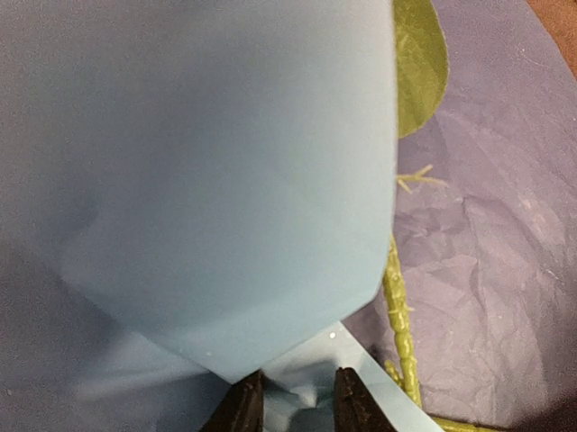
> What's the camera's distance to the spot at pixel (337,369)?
8.8 centimetres
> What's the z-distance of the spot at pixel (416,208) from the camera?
10.9 centimetres
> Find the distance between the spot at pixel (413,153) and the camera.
11.3 centimetres
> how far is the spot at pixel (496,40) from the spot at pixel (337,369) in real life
19.3 centimetres
